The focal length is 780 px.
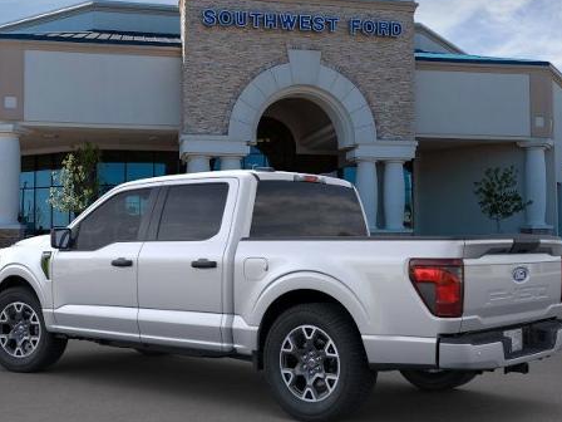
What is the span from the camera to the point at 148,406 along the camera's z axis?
21.0ft

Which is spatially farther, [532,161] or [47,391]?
[532,161]

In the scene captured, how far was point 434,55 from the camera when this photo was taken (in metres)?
33.6

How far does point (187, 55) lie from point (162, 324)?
914 inches

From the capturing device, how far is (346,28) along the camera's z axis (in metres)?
30.0

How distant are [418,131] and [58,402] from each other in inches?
1068

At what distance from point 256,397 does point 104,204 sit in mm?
2434

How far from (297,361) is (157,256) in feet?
5.65

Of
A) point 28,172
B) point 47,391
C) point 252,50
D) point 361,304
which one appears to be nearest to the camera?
point 361,304

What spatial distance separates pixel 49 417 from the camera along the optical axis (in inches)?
235

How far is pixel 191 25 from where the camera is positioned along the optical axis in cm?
2871

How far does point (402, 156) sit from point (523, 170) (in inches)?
273

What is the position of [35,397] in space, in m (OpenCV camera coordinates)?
(-2.14, 1.62, 6.71)

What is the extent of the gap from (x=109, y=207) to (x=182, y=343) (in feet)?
5.66

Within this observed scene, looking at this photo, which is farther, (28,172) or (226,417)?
(28,172)

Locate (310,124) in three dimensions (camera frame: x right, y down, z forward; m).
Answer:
(1.36, -3.97, 36.22)

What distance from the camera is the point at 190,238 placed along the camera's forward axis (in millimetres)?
6815

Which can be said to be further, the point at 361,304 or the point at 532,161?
the point at 532,161

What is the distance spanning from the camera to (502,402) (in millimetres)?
6575

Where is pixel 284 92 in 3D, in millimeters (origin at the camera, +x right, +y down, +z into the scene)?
(120, -4526, 29957)

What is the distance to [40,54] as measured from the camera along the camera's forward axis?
2956 cm

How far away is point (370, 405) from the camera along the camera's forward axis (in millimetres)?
6460

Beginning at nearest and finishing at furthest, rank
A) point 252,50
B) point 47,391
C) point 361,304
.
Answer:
point 361,304 < point 47,391 < point 252,50
